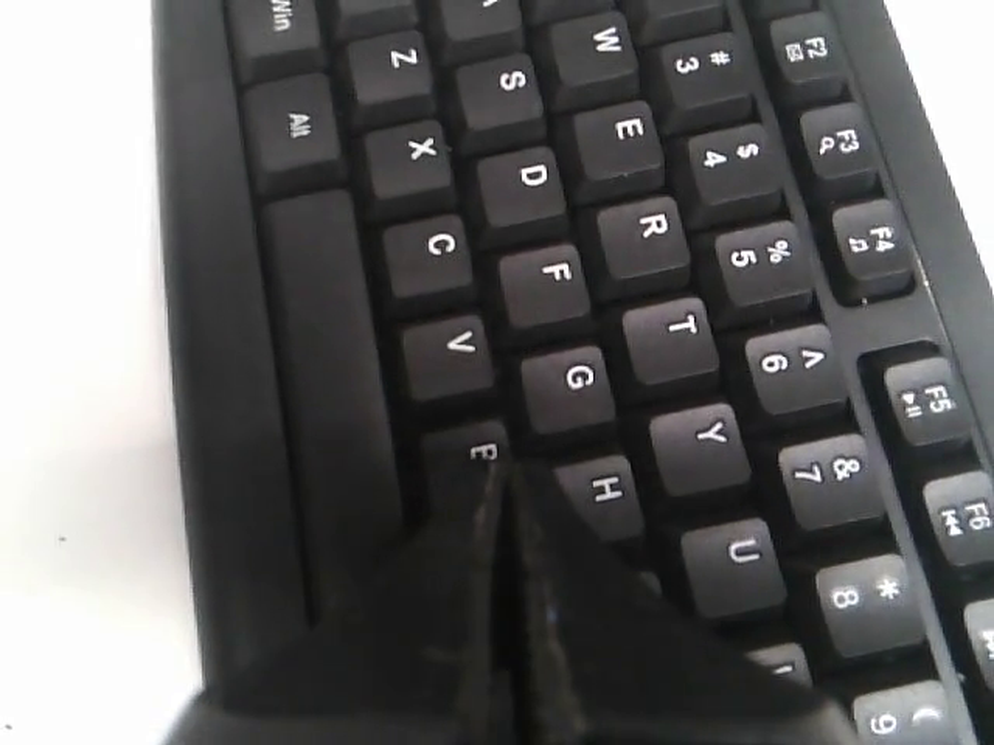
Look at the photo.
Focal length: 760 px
Aligning with the keyboard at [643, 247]. Lateral correction? Vertical correction? Tell me briefly. Jog 25 millimetres to the right and 42 millimetres up.
Depth reading at the keyboard? Tell me briefly. It's roughly 136 millimetres from the lens.
